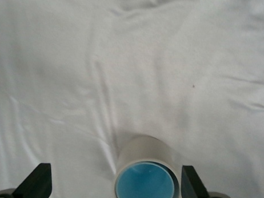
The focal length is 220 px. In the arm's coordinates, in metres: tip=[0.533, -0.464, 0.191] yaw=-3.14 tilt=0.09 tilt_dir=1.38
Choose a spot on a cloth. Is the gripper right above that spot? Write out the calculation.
Cloth: pixel (118, 37)
Where the gripper would land: (126, 109)
Error right in the image ≈ -0.011 m
Error up in the image ≈ 0.112 m
Image right, in the arm's axes = (cos(yaw), sin(yaw)) = (cos(-3.14), sin(-3.14)) = (-1.000, -0.002)
Image up, in the arm's axes = (-sin(yaw), cos(yaw)) = (0.002, -1.000)
Move = error right × image right + error up × image up = -0.011 × (-1.000, -0.002) + 0.112 × (0.002, -1.000) = (0.011, -0.112) m
Target = tip + move = (0.533, -0.464) + (0.011, -0.112) = (0.544, -0.576) m
Distance to move = √(0.011² + (-0.112)²) = 0.113 m
Lined up (within 0.02 m)? 0.113 ≥ 0.02, so no
